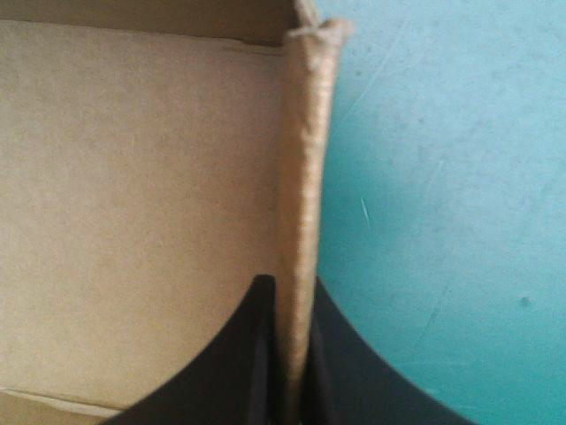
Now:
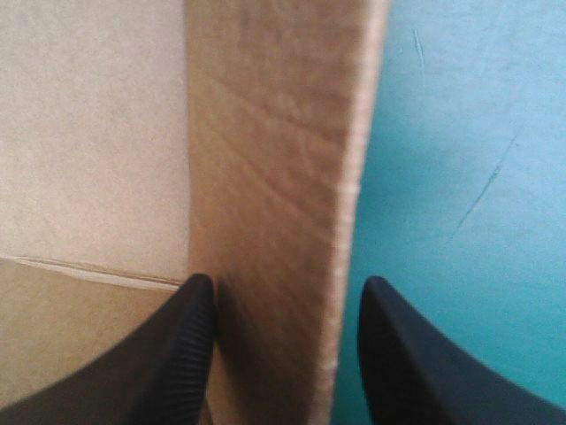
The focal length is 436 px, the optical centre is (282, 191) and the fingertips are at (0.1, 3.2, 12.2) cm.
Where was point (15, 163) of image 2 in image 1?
[7, 305]
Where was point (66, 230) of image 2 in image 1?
[52, 365]
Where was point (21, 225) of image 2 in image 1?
[10, 359]
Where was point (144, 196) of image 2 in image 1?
[125, 336]
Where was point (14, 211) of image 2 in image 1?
[4, 347]
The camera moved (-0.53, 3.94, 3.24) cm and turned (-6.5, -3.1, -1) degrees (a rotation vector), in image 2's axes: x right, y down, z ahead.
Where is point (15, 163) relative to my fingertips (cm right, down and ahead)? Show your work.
Match in image 1: (7, 305)
Lens distortion: small
Without the rotation = (7, 305) rotated by (6.5, 3.1, 1) degrees = (43, 246)
Disparity in y = 246 - 163 = 83 px
Pixels from centre = 246 - 191 = 55 px
Depth = (focal length * move down - pixels from centre * move ahead) / disparity = (436 * 3.94 - 55 * 3.24) / 83 = (1717.84 - 178.2) / 83 = 1539.64 / 83 = 18.5 cm
Right of the camera ≈ -11.1 cm
Down from the camera ≈ -1.2 cm
From the fingertips = (right, down, depth) - fingertips = (-11.1, -1.2, 18.5) - (0.1, 3.2, 12.2) = (-11.2, -4.4, 6.3) cm
Between the fingers? no
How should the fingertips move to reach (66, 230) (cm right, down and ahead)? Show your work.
Match in image 1: (52, 365)
Lens distortion: small
Without the rotation = (52, 365) rotated by (6.5, 3.1, 1) degrees = (87, 303)
Disparity in y = 303 - 230 = 73 px
Pixels from centre = 303 - 191 = 112 px
Depth = (focal length * move down - pixels from centre * move ahead) / disparity = (436 * 3.94 - 112 * 3.24) / 73 = (1717.84 - 362.88) / 73 = 1354.96 / 73 = 18.6 cm
Right of the camera = (x - centre x) * depth / focal length = (66 - 282) * 18.6 / 436 = -9.2 cm
Down from the camera = (y - centre y) * depth / focal length = (230 - 191) * 18.6 / 436 = 1.7 cm
From the fingertips = (right, down, depth) - fingertips = (-9.2, 1.7, 18.6) - (0.1, 3.2, 12.2) = (-9.3, -1.5, 6.4) cm
Between the fingers? no
